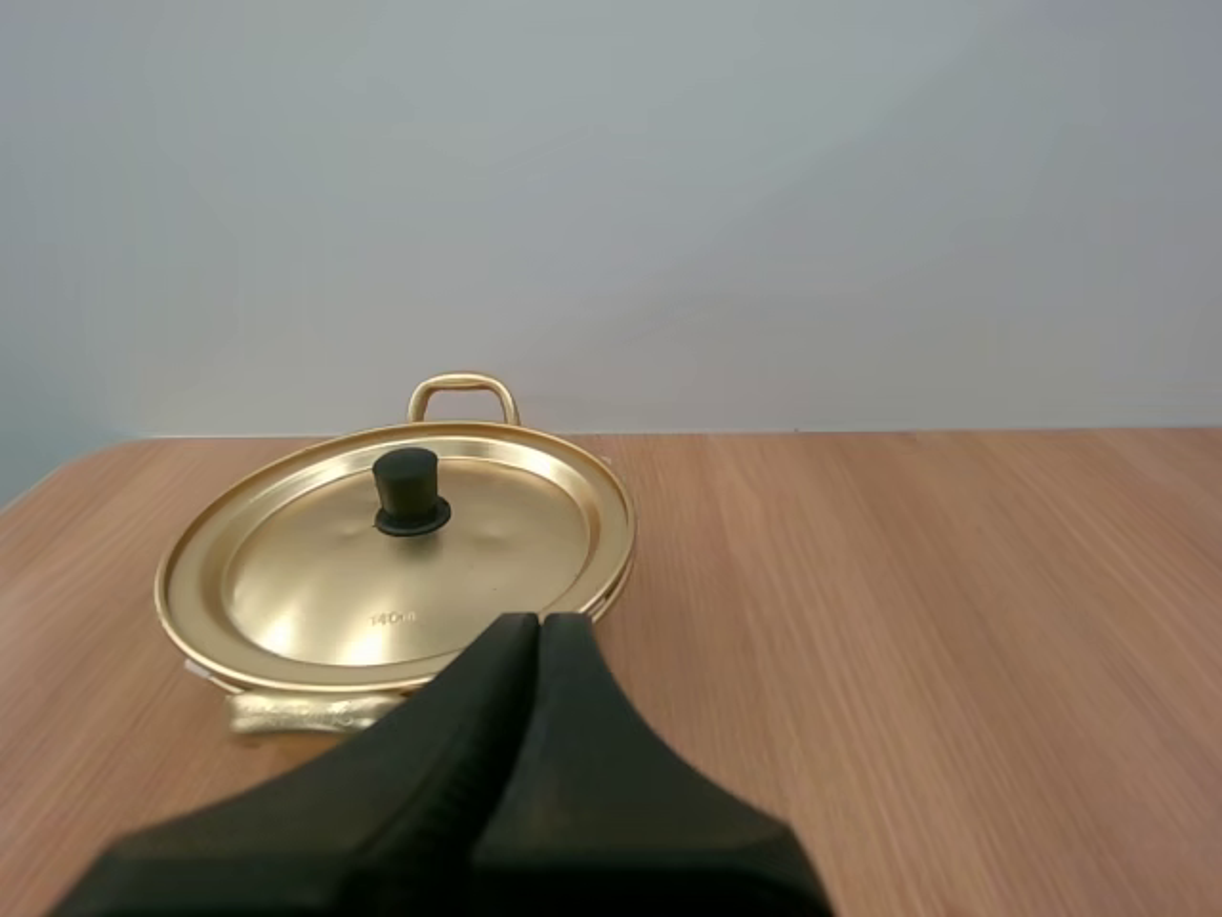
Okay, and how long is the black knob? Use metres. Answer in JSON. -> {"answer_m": 0.031}
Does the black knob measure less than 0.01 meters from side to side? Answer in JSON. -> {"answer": false}
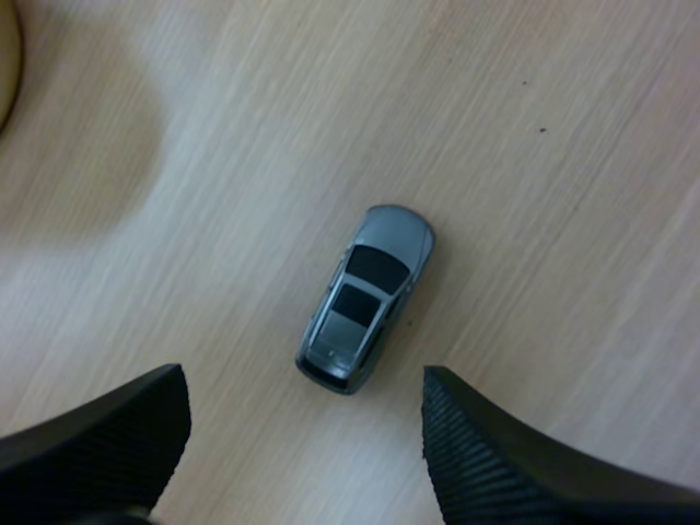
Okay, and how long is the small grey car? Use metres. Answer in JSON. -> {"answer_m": 0.064}
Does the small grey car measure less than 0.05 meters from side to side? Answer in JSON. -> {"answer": true}
